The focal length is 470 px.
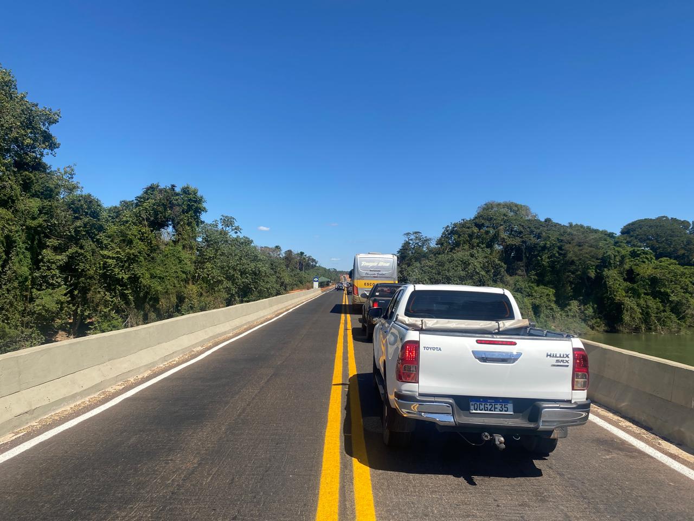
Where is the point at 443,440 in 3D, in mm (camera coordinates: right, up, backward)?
(1164, -2174, -5629)

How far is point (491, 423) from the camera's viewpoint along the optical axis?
4309mm

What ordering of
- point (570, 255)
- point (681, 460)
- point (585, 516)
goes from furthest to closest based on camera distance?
point (570, 255), point (681, 460), point (585, 516)

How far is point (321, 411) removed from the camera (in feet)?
21.8

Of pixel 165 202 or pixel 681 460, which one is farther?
pixel 165 202

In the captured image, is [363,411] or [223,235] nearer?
[363,411]

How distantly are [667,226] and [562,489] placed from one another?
238 feet

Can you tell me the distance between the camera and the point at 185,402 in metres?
7.00

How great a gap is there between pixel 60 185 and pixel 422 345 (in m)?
28.1

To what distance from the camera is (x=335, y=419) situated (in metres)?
6.24

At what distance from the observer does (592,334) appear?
4147cm

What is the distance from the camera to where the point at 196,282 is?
36562mm

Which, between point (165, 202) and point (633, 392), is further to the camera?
point (165, 202)

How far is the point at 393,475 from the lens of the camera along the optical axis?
4520mm

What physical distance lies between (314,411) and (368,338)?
8.76 m

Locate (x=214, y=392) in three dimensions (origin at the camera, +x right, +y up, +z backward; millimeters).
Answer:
(-2194, -2185, -7734)

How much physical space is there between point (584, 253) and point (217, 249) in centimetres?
3471

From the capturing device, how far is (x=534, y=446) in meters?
5.14

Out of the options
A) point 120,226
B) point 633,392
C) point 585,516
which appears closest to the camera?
point 585,516

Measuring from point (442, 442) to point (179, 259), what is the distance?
30.1 metres

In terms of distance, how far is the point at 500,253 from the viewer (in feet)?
211

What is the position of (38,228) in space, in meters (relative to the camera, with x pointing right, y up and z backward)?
(-15.65, 1.64, -23.59)

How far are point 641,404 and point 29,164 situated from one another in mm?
29924
